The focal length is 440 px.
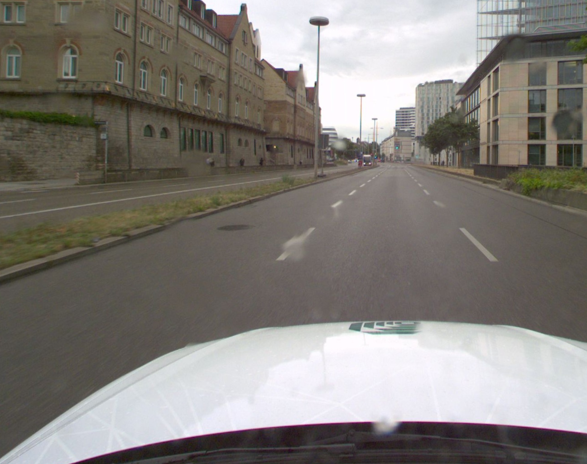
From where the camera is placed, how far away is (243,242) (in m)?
8.46

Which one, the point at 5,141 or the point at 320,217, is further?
the point at 5,141

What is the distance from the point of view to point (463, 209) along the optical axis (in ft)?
40.0

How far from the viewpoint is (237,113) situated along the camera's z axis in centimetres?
5841

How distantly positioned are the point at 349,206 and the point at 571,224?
6488 millimetres

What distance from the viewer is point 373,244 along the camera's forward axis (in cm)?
778

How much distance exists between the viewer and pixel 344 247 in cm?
758

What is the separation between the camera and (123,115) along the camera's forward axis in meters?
36.4

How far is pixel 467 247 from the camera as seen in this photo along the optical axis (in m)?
7.14

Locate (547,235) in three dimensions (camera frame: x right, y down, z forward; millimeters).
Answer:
(4823, 122, 7736)

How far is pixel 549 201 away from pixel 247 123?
5273 centimetres

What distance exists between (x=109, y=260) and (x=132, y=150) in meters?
32.2

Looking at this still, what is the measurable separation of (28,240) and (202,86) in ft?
143

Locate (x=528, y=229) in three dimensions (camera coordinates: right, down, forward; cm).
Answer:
(480, 2, 836)

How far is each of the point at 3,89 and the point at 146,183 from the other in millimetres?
13677

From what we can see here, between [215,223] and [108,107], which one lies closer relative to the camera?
[215,223]

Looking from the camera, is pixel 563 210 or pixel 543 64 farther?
pixel 543 64

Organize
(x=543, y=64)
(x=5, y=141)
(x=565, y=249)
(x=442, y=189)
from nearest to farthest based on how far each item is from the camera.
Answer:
(x=565, y=249) < (x=442, y=189) < (x=5, y=141) < (x=543, y=64)

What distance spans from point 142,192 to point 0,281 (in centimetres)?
1604

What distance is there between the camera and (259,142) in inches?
2686

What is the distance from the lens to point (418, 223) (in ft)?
32.4

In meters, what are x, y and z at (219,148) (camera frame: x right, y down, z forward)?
(-8.38, -9.92, 54.06)

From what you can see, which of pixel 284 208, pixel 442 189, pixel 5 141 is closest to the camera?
pixel 284 208
